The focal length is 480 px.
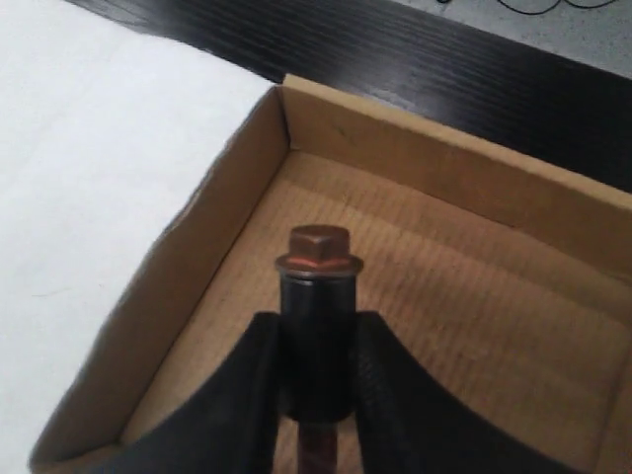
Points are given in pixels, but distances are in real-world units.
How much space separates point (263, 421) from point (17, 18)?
273 millimetres

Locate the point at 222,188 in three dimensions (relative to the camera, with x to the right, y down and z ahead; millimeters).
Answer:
(-35, -10, 180)

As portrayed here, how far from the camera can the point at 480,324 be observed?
179mm

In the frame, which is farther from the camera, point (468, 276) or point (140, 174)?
point (140, 174)

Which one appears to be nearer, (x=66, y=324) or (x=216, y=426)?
(x=216, y=426)

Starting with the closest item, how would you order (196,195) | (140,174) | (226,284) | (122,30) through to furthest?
(196,195)
(226,284)
(140,174)
(122,30)

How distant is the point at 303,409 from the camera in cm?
10.7

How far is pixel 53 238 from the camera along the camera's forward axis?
21.2 cm

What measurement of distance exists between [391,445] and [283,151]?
14.5cm

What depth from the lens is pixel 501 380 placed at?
0.171m

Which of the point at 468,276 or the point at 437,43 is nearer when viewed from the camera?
the point at 468,276

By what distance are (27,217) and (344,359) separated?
0.177m

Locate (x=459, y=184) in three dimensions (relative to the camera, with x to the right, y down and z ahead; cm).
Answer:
(5.3, -1.1, 18.2)

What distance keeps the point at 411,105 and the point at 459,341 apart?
10.4 centimetres

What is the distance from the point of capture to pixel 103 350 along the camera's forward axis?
157 mm

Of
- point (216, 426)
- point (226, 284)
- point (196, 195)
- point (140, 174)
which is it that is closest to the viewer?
point (216, 426)

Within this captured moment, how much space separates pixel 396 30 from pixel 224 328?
0.519ft

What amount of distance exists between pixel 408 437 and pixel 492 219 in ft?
0.455

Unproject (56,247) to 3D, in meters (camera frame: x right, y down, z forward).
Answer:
(-0.112, 0.014, 0.210)

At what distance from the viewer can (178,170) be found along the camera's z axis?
8.56 inches

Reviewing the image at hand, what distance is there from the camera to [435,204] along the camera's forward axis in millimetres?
196

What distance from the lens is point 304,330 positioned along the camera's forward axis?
105 millimetres

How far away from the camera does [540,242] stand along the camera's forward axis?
18.7 cm
